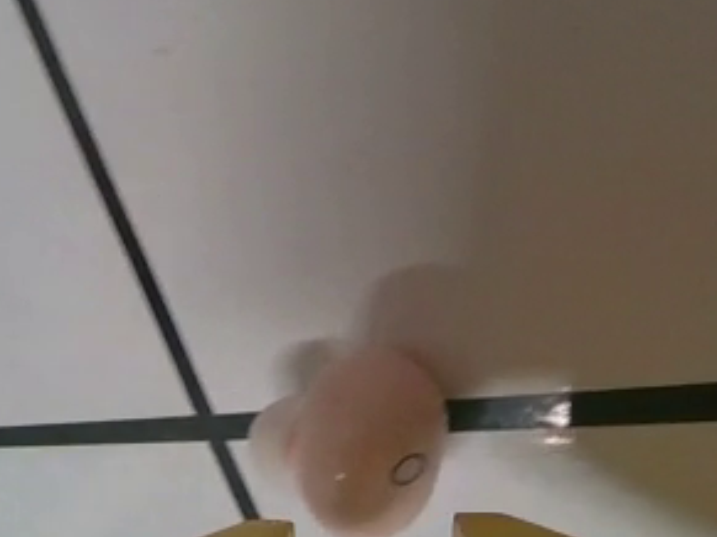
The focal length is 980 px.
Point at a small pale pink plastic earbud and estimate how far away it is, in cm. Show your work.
Position in the image: (358, 442)
Edges: (303, 498), (431, 375)
Size in pixels = √((431 - 303)² + (498 - 375)²) = 178 px
Real size ≈ 1.8 cm
Depth = focal length × real size / size in pixels = 980 × 1.8 / 178 = 9.9 cm
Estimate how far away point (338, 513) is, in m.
0.099
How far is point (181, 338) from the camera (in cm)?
12.7
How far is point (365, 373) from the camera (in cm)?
10.2
